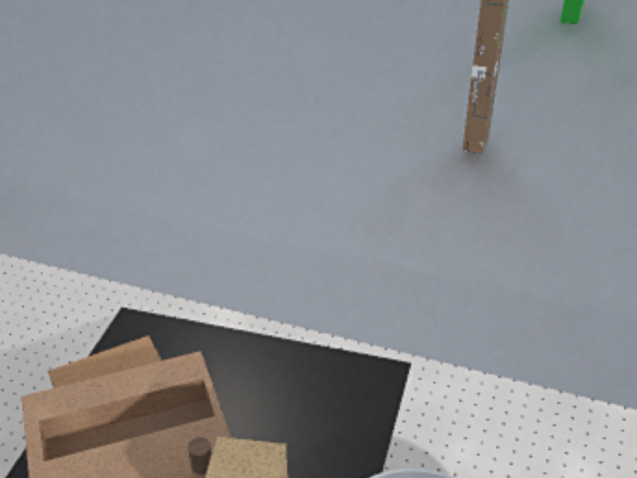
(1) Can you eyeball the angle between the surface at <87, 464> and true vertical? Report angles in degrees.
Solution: About 90°
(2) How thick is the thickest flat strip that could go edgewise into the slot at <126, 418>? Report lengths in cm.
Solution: About 4.8 cm
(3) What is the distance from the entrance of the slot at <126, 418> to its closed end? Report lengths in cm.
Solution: About 2.9 cm
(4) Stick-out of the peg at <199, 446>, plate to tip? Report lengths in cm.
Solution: About 2.6 cm
